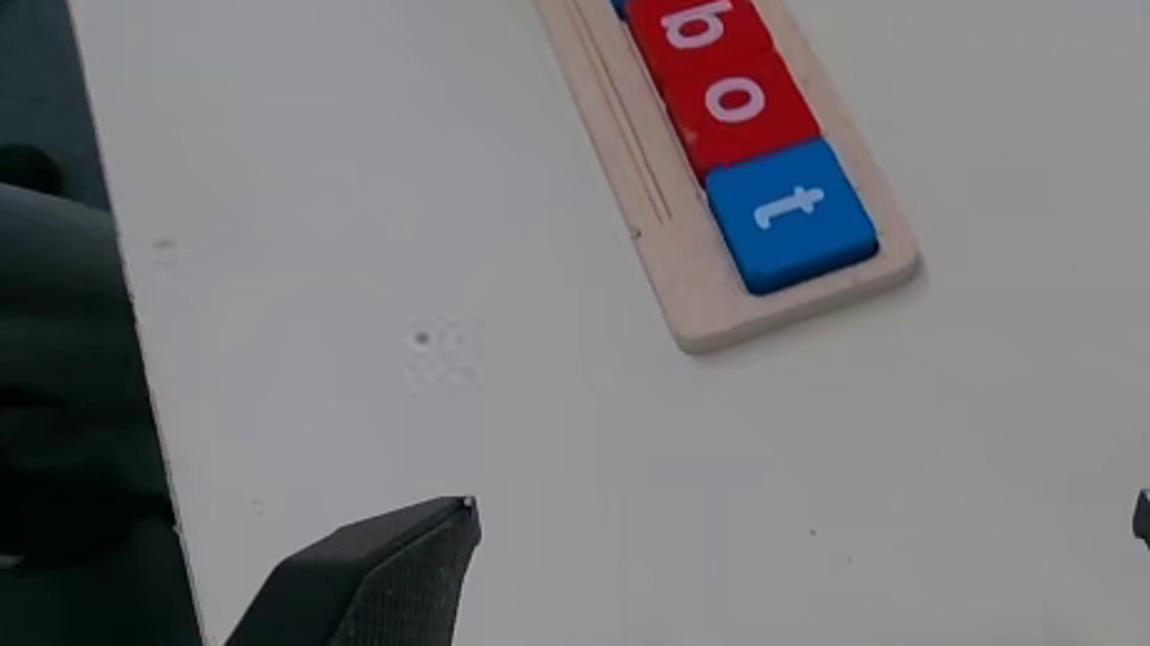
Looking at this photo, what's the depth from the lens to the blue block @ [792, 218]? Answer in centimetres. 21.0 centimetres
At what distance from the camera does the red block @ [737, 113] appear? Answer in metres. 0.224 metres
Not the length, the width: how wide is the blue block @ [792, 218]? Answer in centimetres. 3.0 centimetres
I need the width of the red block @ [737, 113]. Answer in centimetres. 3.0 centimetres
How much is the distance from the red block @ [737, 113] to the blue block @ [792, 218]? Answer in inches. 1.3 inches
